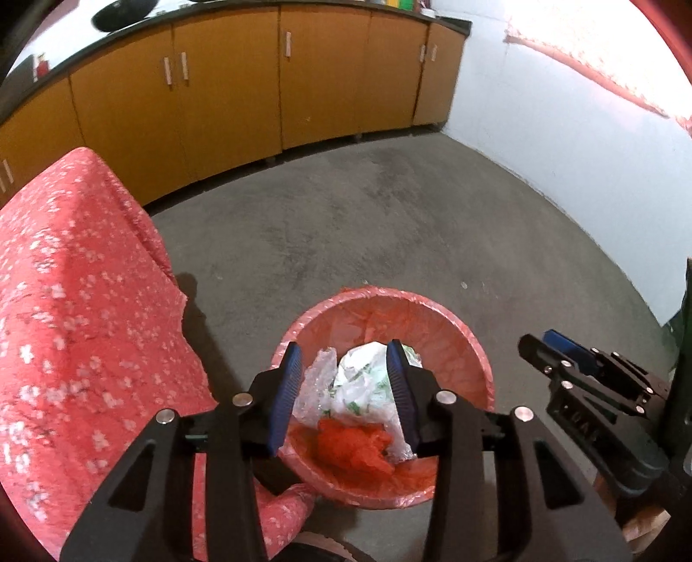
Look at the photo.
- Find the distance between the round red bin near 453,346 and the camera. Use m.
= 0.350
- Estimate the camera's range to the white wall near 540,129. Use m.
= 0.993
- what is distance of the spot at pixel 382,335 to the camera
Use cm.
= 41.9
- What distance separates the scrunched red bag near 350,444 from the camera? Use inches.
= 10.9
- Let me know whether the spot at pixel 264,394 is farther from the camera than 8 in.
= no
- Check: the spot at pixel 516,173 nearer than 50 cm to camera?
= no
